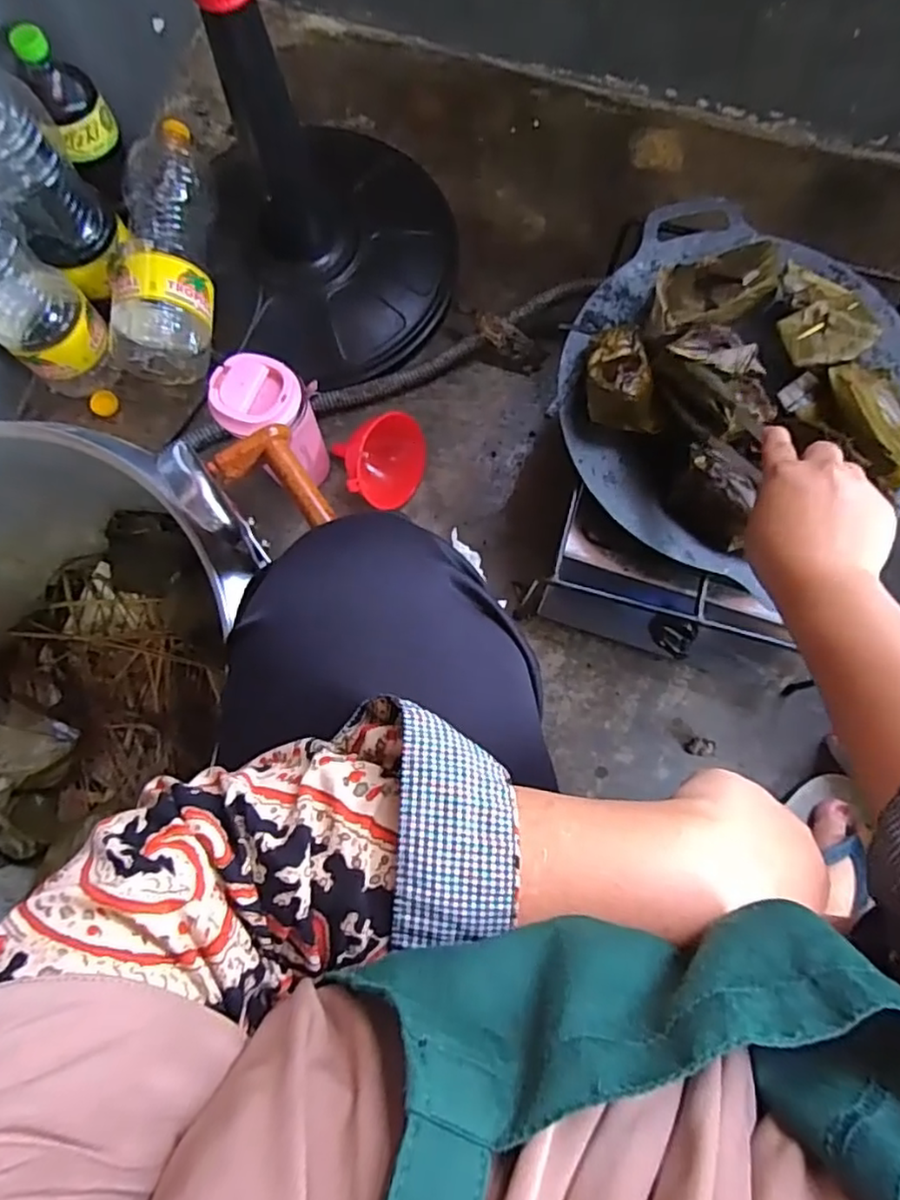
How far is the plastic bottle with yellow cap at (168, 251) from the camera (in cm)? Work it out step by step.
Endpoints: (165, 117), (165, 385)
True size: about 32.0 cm
Size in pixels = 385 - 117 = 268 px
Focal length: about 640 px
Depth = focal length * true size / size in pixels = 640 * 32.0 / 268 = 76.4 cm
